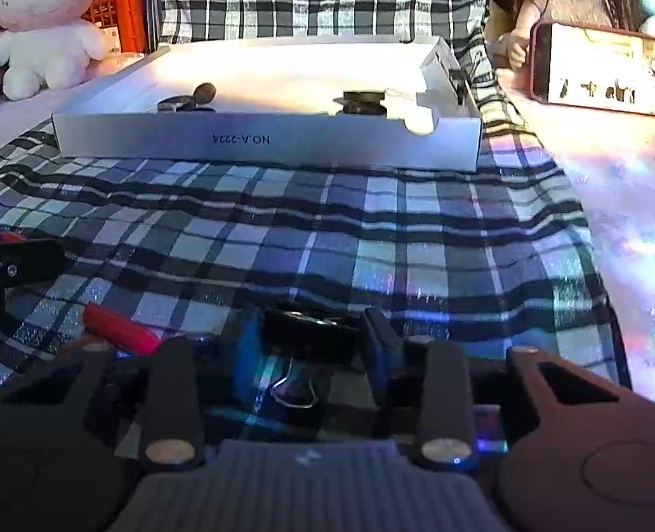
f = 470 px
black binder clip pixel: (308, 330)
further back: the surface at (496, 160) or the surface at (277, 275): The surface at (496, 160).
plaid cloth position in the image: (315, 235)
